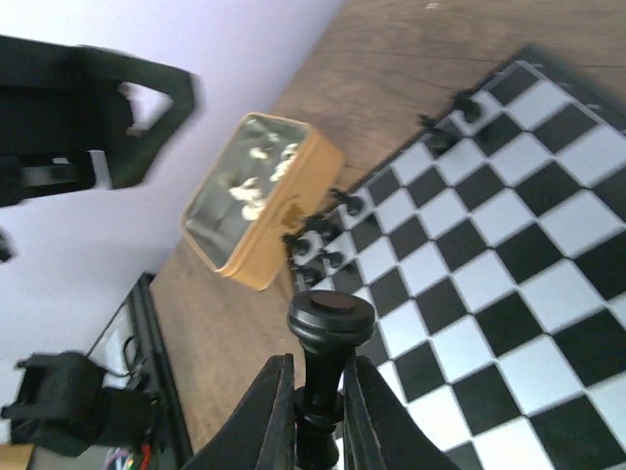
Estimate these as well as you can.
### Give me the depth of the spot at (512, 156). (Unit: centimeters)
27.7 cm

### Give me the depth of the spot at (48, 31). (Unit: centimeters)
52.5 cm

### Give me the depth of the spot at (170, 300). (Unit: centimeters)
59.0 cm

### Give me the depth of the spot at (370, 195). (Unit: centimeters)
36.0 cm

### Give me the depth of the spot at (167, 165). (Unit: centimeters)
66.2 cm

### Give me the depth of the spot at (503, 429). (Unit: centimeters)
20.9 cm

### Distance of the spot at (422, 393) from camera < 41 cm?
Yes

